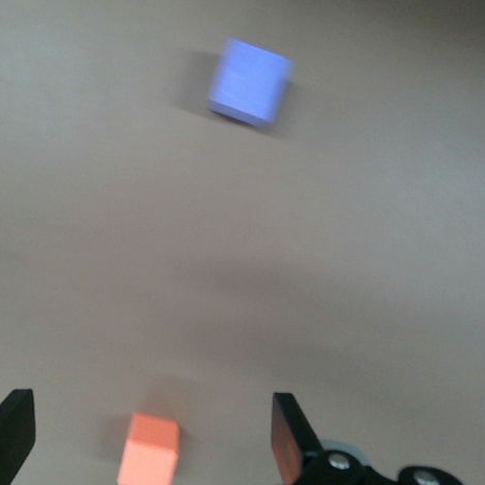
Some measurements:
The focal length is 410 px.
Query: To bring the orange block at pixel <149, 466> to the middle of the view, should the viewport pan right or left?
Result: left
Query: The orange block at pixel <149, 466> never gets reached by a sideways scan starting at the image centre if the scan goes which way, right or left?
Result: right
